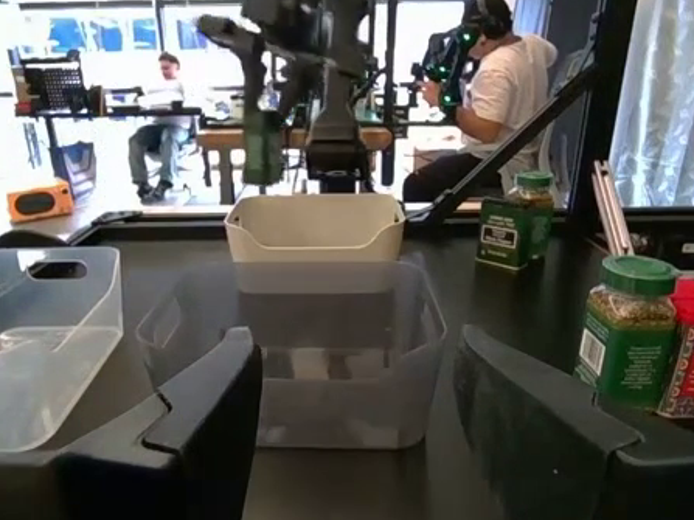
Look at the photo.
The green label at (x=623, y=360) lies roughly 0.337 m from the fingertips.
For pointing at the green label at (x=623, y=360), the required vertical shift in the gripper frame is down.
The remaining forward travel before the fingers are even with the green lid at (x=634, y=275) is 0.230 m.
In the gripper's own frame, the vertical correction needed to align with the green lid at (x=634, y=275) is 0.068 m down.
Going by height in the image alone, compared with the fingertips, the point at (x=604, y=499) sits lower.
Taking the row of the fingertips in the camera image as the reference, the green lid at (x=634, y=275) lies above it.
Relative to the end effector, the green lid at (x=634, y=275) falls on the right.
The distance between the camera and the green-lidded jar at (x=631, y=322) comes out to 0.352 m.
